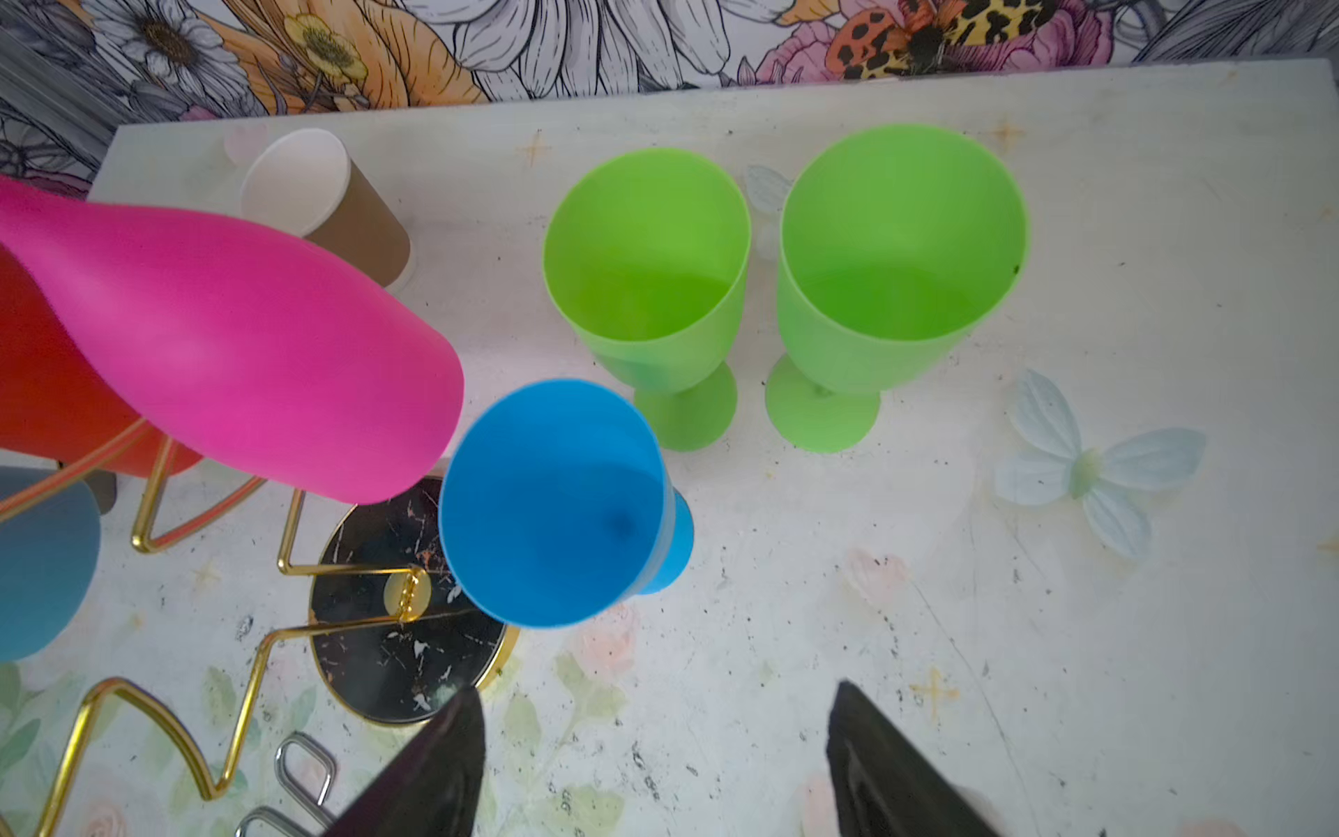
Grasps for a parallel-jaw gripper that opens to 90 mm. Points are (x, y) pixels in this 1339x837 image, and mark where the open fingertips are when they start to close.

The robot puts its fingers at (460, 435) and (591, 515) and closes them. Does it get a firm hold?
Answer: Yes

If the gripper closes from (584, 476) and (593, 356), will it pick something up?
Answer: No

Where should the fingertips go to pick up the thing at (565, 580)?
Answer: [[605, 637], [636, 400]]

